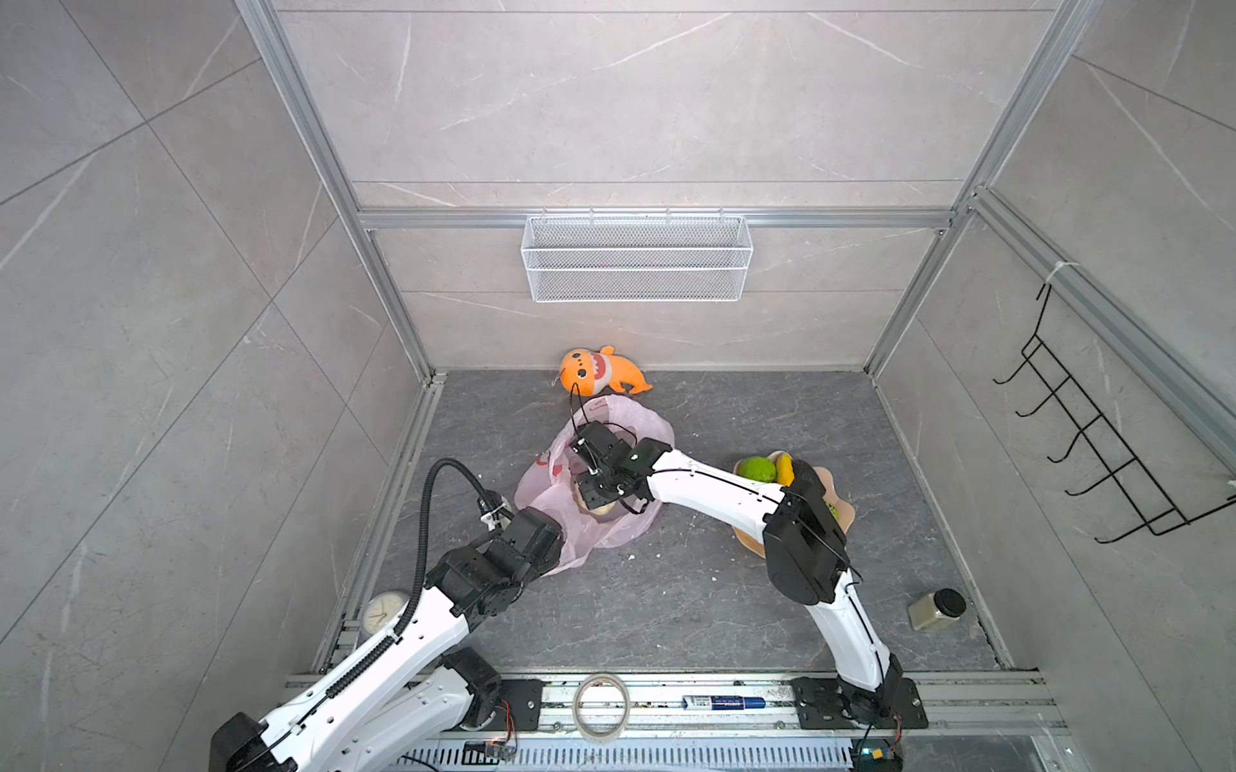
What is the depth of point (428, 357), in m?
1.240
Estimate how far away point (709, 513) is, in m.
0.614
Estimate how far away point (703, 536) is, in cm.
94.0
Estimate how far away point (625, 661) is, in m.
0.796
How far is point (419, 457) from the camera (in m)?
1.066
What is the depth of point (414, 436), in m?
1.134
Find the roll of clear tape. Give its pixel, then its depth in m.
(600, 676), 0.764 m
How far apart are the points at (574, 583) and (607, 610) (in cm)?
8.0
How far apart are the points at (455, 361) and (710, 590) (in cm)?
85.6
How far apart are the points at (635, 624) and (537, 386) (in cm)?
62.9
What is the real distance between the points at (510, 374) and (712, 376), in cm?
53.0
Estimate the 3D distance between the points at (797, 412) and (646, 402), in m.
0.372
